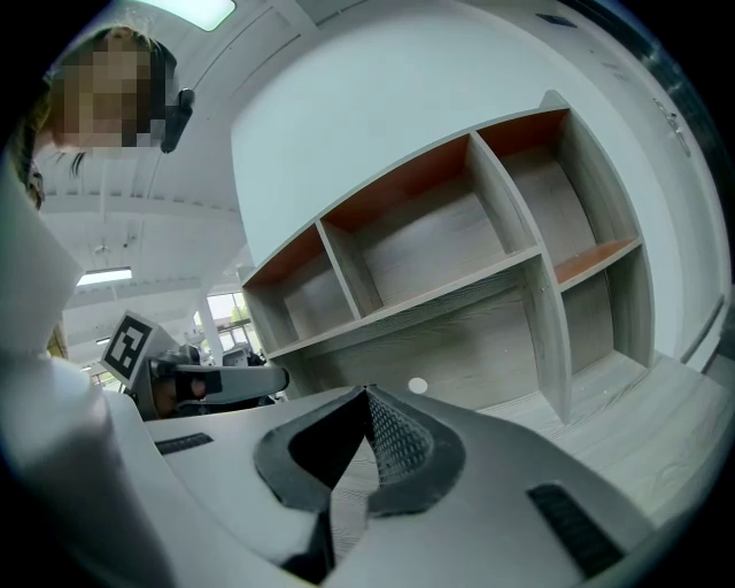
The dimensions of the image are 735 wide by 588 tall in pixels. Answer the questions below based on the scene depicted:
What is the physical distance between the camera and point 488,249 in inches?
12.42

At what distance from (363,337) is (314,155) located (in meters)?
0.56

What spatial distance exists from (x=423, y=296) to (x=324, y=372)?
423mm

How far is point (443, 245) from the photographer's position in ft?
1.15

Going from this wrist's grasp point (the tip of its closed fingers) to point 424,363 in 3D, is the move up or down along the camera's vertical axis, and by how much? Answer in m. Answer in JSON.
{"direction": "down", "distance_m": 0.110}

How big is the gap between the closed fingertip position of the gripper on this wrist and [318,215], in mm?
302

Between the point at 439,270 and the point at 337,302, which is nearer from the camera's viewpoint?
the point at 439,270

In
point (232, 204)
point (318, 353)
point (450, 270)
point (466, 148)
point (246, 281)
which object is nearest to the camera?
point (466, 148)

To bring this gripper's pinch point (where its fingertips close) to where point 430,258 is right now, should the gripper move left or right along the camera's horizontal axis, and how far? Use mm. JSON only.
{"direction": "right", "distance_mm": 145}

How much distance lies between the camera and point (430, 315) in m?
0.37

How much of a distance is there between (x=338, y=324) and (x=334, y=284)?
11.2 centimetres

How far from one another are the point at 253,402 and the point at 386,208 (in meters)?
0.41

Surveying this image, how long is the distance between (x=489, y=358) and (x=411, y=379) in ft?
0.65

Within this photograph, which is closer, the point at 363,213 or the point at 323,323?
the point at 363,213

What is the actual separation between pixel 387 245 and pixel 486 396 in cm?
45.1

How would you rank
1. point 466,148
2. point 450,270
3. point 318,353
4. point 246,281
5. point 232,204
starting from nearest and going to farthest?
point 466,148, point 450,270, point 246,281, point 318,353, point 232,204

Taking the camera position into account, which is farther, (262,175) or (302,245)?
(262,175)

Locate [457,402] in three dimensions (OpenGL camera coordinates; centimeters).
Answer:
(23.4, -27.2, -37.9)

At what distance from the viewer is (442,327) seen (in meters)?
0.37

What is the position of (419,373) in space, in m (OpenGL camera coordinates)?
(0.133, -0.194, -0.409)

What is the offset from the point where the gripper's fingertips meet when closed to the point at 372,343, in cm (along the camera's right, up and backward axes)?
(2.0, -6.9, -33.7)

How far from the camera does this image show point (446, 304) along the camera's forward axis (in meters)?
0.35

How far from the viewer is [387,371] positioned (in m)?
0.44

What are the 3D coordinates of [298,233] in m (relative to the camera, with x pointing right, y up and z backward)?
(-0.143, 0.132, -0.330)

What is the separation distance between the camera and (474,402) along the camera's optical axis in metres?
0.36

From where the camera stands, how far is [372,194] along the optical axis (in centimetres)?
29.7

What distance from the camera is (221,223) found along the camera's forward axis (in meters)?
1.77
